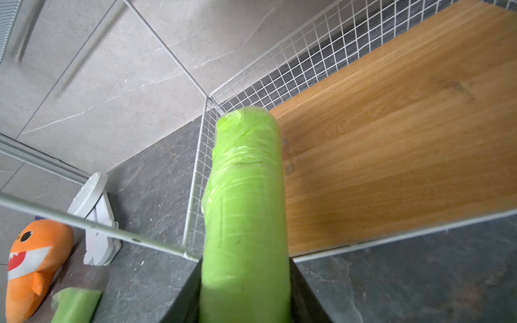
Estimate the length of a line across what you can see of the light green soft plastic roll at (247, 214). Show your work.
True size ≈ 3.9 cm
Edges: (204, 214), (285, 214)
Size in pixels = 285 - 204 = 81 px
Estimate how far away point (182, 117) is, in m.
0.459
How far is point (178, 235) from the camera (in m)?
0.267
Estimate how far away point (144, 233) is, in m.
0.318
